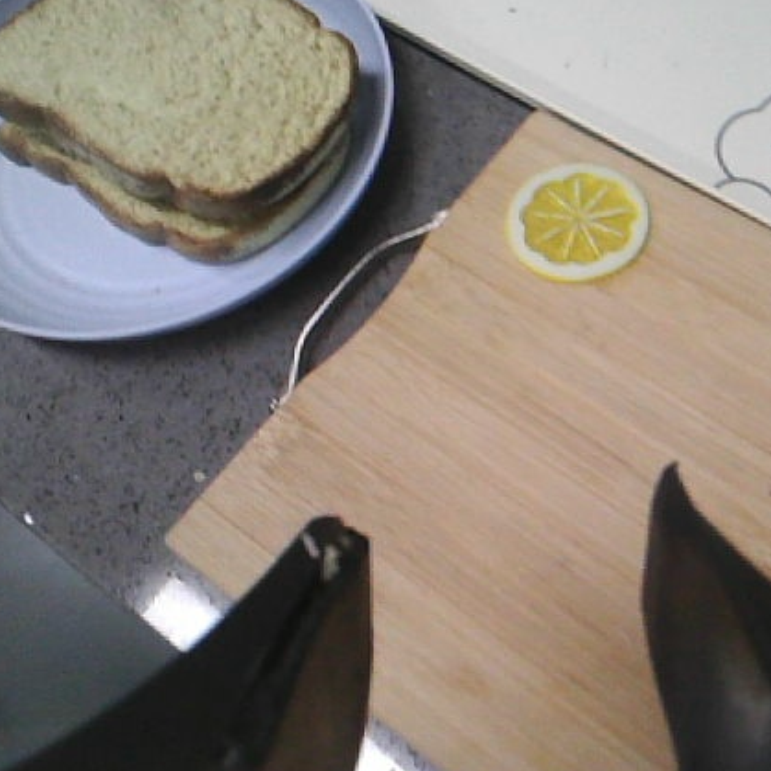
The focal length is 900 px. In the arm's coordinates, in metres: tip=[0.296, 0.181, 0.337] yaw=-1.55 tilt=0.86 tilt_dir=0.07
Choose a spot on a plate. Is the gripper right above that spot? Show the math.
Plate: at (4, 240)
Where the gripper would land: (547, 727)
Error right in the picture ~ -0.237 m
Error up in the picture ~ 0.208 m
Picture right, in the arm's axes = (cos(yaw), sin(yaw)) = (cos(-1.55), sin(-1.55)) = (0.021, -1.000)
Picture up, in the arm's axes = (-sin(yaw), cos(yaw)) = (1.000, 0.021)
Move = error right * picture right + error up * picture up = -0.237 * (0.021, -1.000) + 0.208 * (1.000, 0.021) = (0.203, 0.241) m
New position = tip + move = (0.296, 0.181) + (0.203, 0.241) = (0.499, 0.422) m
Distance to move = sqrt(0.203**2 + 0.241**2) = 0.315 m
Lined up (within 0.02 m)? 0.315 >= 0.02, so no
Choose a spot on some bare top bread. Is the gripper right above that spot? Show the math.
Bare top bread: at (192, 78)
Where the gripper would land: (547, 727)
Error right in the picture ~ -0.134 m
Error up in the picture ~ 0.244 m
Picture right, in the arm's axes = (cos(yaw), sin(yaw)) = (cos(-1.55), sin(-1.55)) = (0.021, -1.000)
Picture up, in the arm's axes = (-sin(yaw), cos(yaw)) = (1.000, 0.021)
Move = error right * picture right + error up * picture up = -0.134 * (0.021, -1.000) + 0.244 * (1.000, 0.021) = (0.241, 0.139) m
New position = tip + move = (0.296, 0.181) + (0.241, 0.139) = (0.537, 0.320) m
Distance to move = sqrt(0.241**2 + 0.139**2) = 0.278 m
Lined up (within 0.02 m)? 0.278 >= 0.02, so no
